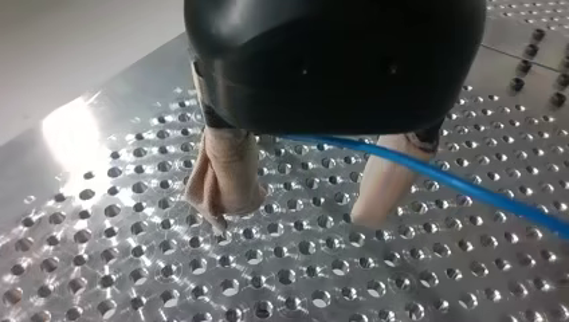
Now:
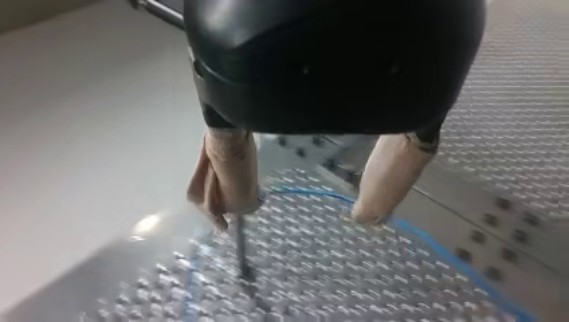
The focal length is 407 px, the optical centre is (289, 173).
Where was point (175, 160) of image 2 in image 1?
[128, 19]
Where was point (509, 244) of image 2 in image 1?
[559, 73]
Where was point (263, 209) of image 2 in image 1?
hidden
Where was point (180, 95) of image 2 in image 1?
out of view
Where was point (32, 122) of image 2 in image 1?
out of view
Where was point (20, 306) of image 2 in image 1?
out of view
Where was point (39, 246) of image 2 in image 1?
out of view
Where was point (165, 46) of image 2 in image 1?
out of view
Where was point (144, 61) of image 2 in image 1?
out of view
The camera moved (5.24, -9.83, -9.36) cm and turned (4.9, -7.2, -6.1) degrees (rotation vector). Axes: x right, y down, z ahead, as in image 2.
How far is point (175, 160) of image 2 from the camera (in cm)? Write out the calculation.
Same point in image 1: (128, 19)
Lens distortion: small
Without the rotation = (128, 19) rotated by (-4.9, 7.2, 6.1) degrees = (202, 50)
Parallax in y = 50 - 160 = -110 px
Pixels from centre = 50 - 173 = -123 px
Depth = (focal length * move down - pixels from centre * move ahead) / parallax = (407 * (-9.83) - (-123) * (-9.36)) / (-110) = (-4000.81 - 1151.28) / (-110) = -5152.09 / (-110) = 46.8 cm
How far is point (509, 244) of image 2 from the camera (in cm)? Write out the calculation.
Same point in image 1: (559, 73)
Lens distortion: small
Without the rotation = (559, 73) rotated by (-4.9, 7.2, 6.1) degrees = (643, 135)
Parallax in x = 643 - 509 = 134 px
Pixels from centre = 643 - 289 = 354 px
Depth = (focal length * move right - pixels from centre * move ahead) / parallax = (407 * 5.24 - 354 * (-9.36)) / 134 = (2132.68 - (-3313.44)) / 134 = 5446.12 / 134 = 40.6 cm
